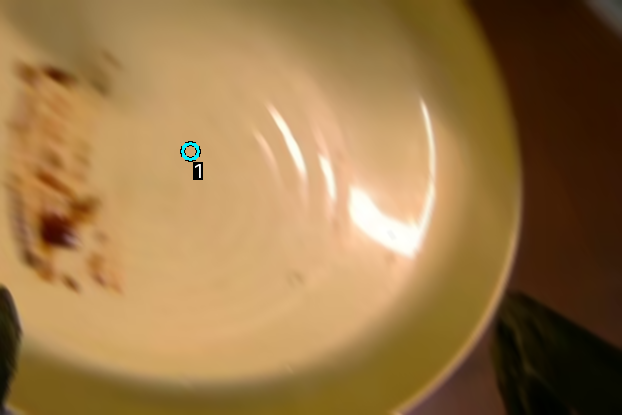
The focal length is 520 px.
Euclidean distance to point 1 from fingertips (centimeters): 6
